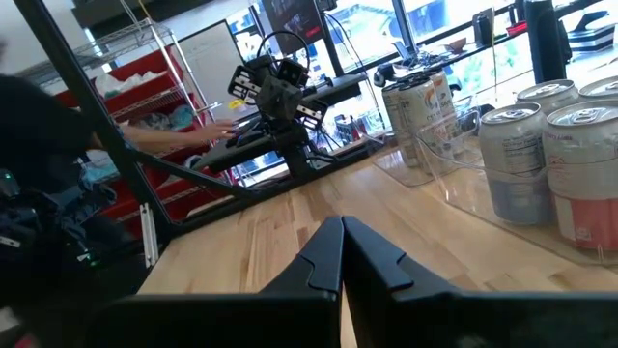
Query: Okay, pixel [82, 220] versus pixel [549, 131]: which one's closer to the camera? Reply in plain English.
Result: Between pixel [82, 220] and pixel [549, 131], the lens is nearest to pixel [549, 131].
Query: Which object lies further away from the lens, pixel [534, 53] or pixel [377, 210]? Reply in plain English.
Result: Depth comparison of pixel [534, 53] and pixel [377, 210]: the farther is pixel [534, 53].
Query: Is pixel [95, 130] out past 50 centimeters from the camera?
Result: yes
Query: What depth would a depth sensor at the camera report for pixel [202, 112] in cm? Reply in plain English.
Result: The estimated depth of pixel [202, 112] from the camera is 245.4 centimeters.
Query: quick q: pixel [198, 216] under 50 centimeters from the cam?
Result: no
Query: Distance of pixel [82, 220] relative to pixel [202, 112] in cm? Reply in plain English.
Result: The straight-line distance between pixel [202, 112] and pixel [82, 220] is 179.1 centimeters.
